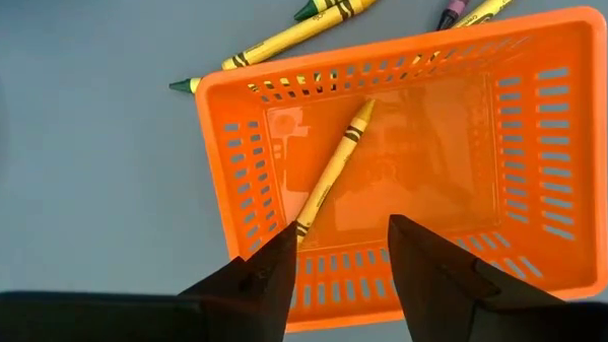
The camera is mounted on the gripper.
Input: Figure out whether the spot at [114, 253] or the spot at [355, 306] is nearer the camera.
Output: spot at [355, 306]
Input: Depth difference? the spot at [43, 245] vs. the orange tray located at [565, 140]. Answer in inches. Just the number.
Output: 3.1
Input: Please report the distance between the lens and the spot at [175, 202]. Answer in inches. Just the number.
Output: 7.8
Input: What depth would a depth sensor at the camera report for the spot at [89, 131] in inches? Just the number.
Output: 7.6
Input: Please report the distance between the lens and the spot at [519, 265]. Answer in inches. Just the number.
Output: 6.0
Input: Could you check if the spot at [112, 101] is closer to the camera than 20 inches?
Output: yep
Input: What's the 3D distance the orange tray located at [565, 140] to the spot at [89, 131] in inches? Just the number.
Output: 9.4
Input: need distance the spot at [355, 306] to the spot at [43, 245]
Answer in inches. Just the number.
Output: 7.9
